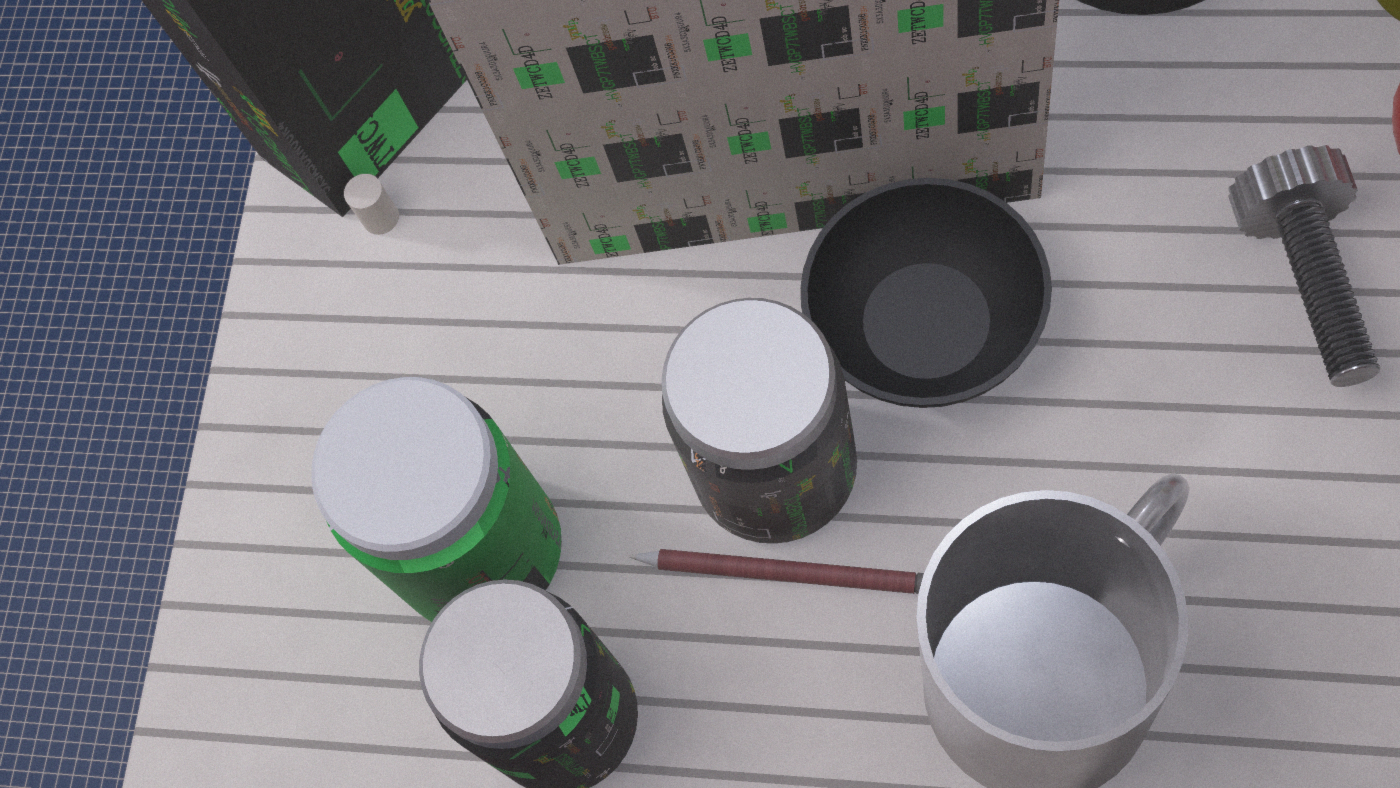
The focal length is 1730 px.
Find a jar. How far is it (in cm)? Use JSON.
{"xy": [760, 419], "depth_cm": 62.1}
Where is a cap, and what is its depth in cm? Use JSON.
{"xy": [371, 204], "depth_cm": 76.7}
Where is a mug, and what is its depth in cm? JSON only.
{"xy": [1052, 635], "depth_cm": 67.8}
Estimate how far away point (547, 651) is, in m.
0.60
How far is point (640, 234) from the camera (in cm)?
75.2
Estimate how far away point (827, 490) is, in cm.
67.3
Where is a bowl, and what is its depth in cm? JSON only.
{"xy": [927, 291], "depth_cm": 73.9}
